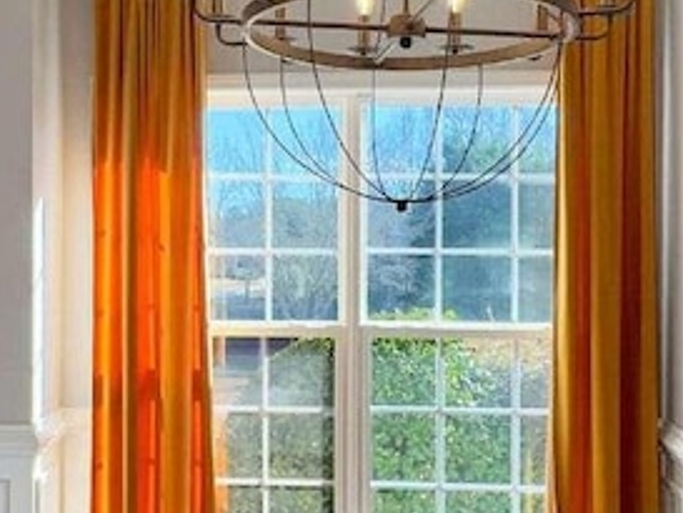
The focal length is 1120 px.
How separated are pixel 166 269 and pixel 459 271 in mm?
1058

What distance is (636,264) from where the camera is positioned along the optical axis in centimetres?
386

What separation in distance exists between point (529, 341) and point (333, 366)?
2.37 feet

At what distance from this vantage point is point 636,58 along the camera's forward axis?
12.8 feet

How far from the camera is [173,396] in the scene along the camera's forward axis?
12.8 feet

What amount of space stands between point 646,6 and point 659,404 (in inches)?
53.4

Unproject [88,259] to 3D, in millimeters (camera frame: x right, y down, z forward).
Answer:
(-916, 14, 4112)

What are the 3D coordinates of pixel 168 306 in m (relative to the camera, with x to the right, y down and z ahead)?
(-0.60, 0.18, 3.94)

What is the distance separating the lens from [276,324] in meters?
4.18

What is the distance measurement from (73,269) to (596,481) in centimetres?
201

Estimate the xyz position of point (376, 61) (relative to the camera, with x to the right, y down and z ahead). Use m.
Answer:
(0.07, -0.39, 2.36)

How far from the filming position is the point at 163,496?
153 inches

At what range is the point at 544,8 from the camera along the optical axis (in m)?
2.21

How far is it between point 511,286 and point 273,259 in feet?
2.89

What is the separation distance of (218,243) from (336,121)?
0.62 meters

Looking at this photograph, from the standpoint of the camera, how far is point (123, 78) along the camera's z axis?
4017 millimetres

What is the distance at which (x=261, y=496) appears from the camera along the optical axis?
414 centimetres

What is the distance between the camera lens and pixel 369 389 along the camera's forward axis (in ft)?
13.5
